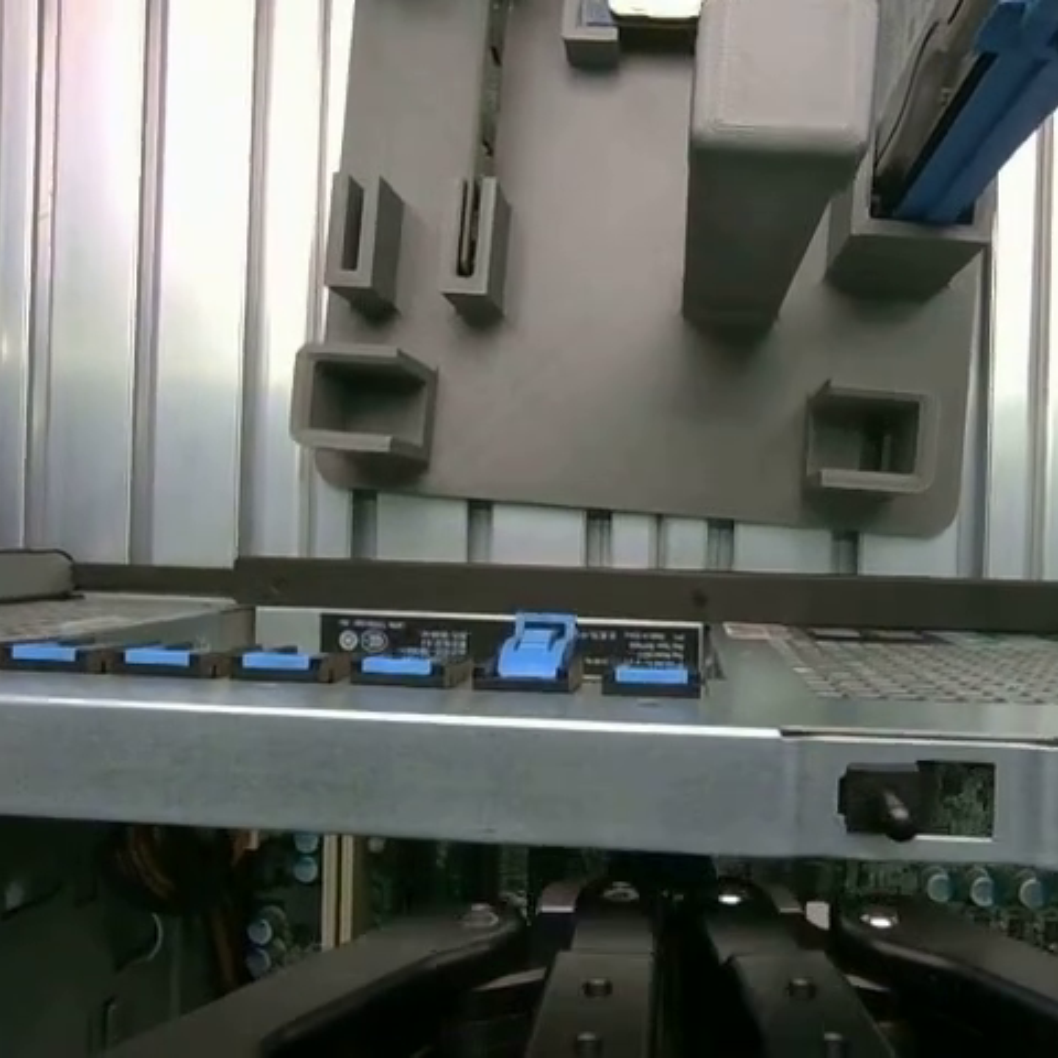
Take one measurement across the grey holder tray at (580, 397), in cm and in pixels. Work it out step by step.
Real size ≈ 15.1 cm
Edge pixels: (622, 509), (661, 54)
Size in pixels = sqrt((661 - 622)^2 + (509 - 54)^2) = 457 px
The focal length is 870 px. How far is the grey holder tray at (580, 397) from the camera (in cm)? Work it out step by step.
Depth = focal length * real size / size in pixels = 870 * 15.1 / 457 = 28.7 cm
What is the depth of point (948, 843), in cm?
11.4
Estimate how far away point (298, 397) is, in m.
0.25
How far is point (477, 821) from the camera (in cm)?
11.7
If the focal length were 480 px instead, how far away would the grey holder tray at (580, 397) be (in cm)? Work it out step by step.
Depth = focal length * real size / size in pixels = 480 * 15.1 / 457 = 15.9 cm
